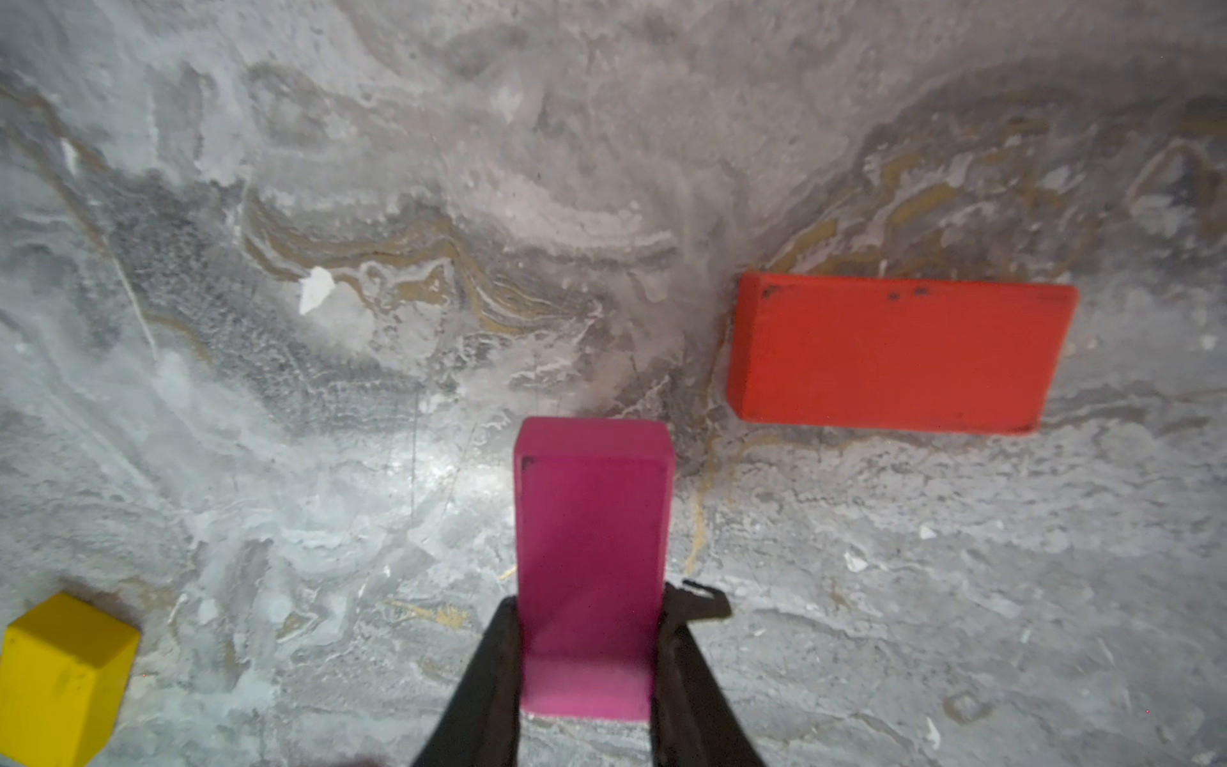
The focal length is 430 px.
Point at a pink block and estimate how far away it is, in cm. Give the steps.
Position in the image: (594, 470)
Edge pixels: (518, 567), (662, 571)
Apparent size = √((662 − 518)² + (571 − 567)²) = 144 px
Actual size ≈ 2.6 cm
Depth = focal length × actual size ÷ apparent size = 430 × 2.6 ÷ 144 = 7.8 cm
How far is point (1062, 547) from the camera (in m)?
0.113
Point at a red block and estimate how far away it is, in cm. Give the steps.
Position in the image: (922, 355)
Edge pixels: (898, 429), (904, 280)
Apparent size = √((904 − 898)² + (429 − 280)²) = 149 px
Actual size ≈ 2.9 cm
Depth = focal length × actual size ÷ apparent size = 430 × 2.9 ÷ 149 = 8.4 cm
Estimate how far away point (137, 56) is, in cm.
9.3
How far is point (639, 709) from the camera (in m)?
0.087
